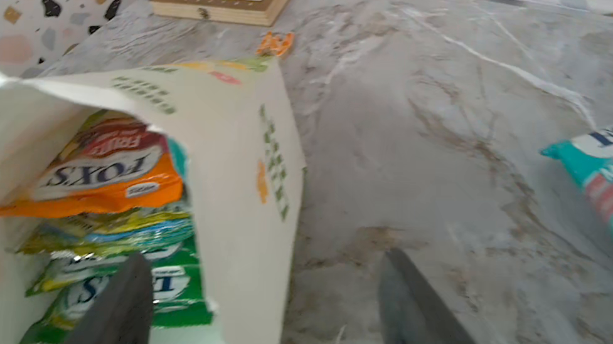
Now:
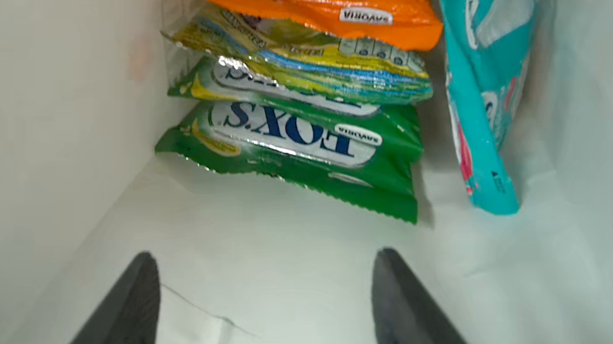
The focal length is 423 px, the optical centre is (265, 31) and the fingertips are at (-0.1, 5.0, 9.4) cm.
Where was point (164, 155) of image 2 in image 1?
out of view
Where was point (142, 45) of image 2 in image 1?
out of view
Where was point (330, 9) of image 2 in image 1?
[119, 191]
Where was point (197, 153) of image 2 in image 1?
[53, 336]
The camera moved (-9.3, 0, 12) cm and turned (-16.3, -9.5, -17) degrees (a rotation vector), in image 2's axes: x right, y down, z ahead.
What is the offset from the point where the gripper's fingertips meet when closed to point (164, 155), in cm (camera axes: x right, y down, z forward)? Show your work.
In image 1: out of view, so can't triangulate
Depth by eye ~ 22.9 cm
Right of the camera ~ -5.5 cm
Down from the camera ~ 6.3 cm
From the fingertips = (right, down, depth) - fingertips = (-5.5, 6.3, 22.9) - (-0.1, 5.0, 9.4) = (-5.4, 1.3, 13.5) cm
Between the fingers? no
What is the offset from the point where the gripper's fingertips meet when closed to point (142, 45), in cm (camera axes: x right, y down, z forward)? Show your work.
In image 1: out of view, so can't triangulate
Depth by eye ~ 20.6 cm
Right of the camera = (x - centre x) * depth / focal length = (142 - 265) * 20.6 / 423 = -6.0 cm
Down from the camera = (y - centre y) * depth / focal length = (45 - 31) * 20.6 / 423 = 0.7 cm
From the fingertips = (right, down, depth) - fingertips = (-6.0, 0.7, 20.6) - (-0.1, 5.0, 9.4) = (-5.9, -4.3, 11.2) cm
Between the fingers? no
